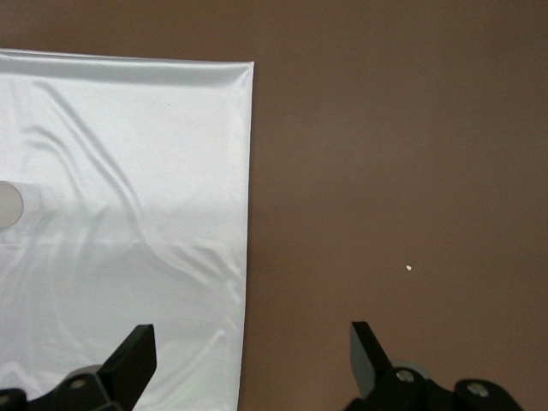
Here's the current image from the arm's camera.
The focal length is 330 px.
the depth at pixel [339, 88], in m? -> Approximately 0.578 m
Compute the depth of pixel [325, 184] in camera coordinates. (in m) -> Approximately 0.597 m
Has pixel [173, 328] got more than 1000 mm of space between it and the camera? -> No
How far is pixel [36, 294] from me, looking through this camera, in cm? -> Approximately 62.2 cm
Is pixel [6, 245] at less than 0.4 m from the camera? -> No
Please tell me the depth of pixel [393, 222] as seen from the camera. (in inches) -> Approximately 23.8 in
